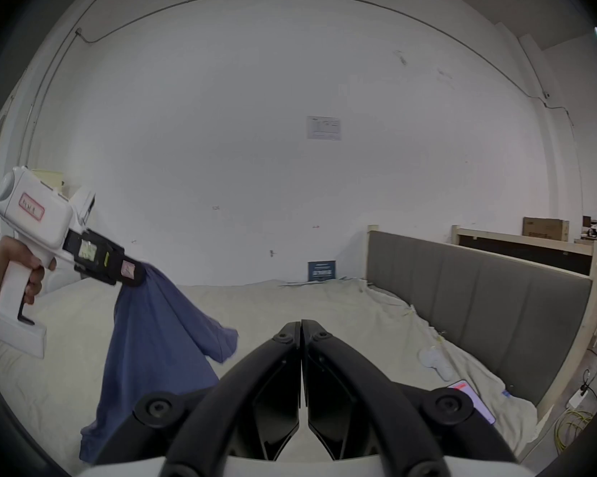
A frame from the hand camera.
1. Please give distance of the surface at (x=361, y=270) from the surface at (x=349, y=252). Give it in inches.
6.3 inches
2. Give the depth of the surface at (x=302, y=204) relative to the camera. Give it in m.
1.227 metres
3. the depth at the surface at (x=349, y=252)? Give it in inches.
50.9 inches
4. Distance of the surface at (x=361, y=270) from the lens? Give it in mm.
1315 millimetres
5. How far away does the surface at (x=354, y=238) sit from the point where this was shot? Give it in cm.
128.5 centimetres
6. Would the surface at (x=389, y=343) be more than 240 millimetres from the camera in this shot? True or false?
true
